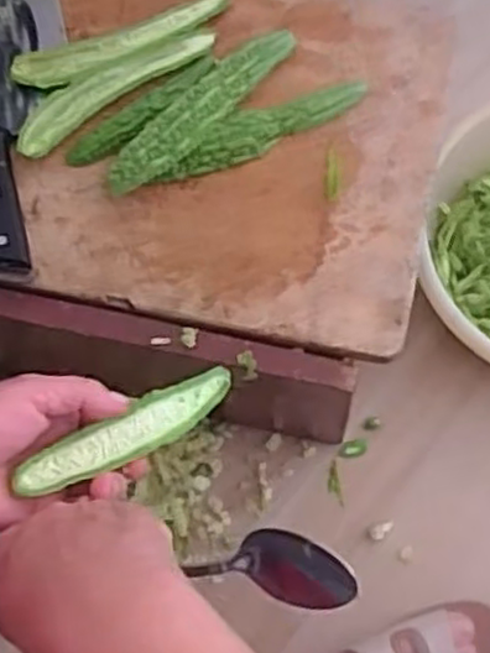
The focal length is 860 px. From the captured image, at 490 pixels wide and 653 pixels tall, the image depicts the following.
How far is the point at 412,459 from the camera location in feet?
2.614

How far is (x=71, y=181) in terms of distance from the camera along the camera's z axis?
2.102 ft

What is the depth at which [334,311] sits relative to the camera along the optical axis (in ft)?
1.948

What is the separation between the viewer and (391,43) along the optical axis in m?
0.656

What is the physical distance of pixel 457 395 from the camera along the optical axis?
31.69 inches

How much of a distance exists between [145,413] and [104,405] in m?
0.024

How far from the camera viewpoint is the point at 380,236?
0.611 meters

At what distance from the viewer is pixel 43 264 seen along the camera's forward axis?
62.0cm

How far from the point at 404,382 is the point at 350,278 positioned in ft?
0.777

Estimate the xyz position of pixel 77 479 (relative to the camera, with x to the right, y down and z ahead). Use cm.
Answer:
(-8.6, 7.9, 46.9)

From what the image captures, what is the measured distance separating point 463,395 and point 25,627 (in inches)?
21.01

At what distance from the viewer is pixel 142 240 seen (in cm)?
62.2

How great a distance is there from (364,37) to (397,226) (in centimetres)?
16.5

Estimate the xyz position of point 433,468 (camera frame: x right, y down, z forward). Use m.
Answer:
(0.176, 0.129, 0.794)

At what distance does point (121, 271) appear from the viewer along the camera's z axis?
61.5 centimetres

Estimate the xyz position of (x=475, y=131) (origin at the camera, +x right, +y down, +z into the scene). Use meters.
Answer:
(0.224, -0.189, 0.801)
